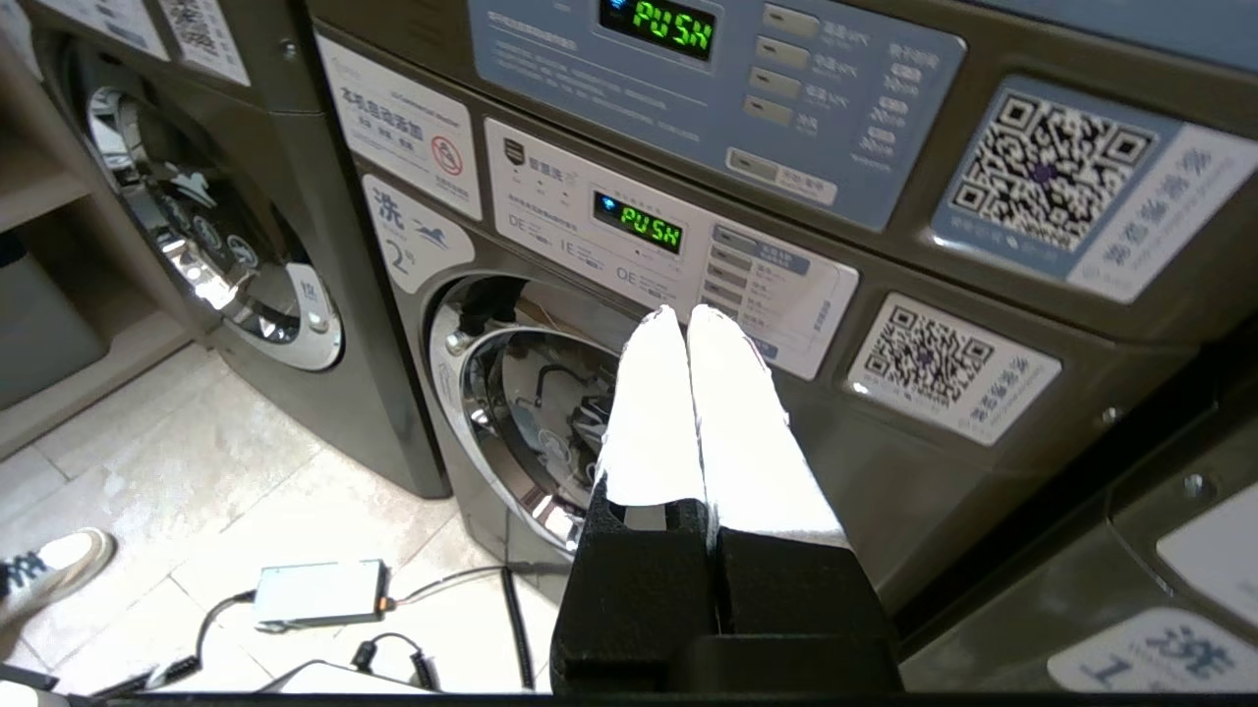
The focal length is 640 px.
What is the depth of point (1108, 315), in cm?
31.8
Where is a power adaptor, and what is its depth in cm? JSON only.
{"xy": [318, 592], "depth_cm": 112.7}
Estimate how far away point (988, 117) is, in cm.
28.3
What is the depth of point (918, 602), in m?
0.623
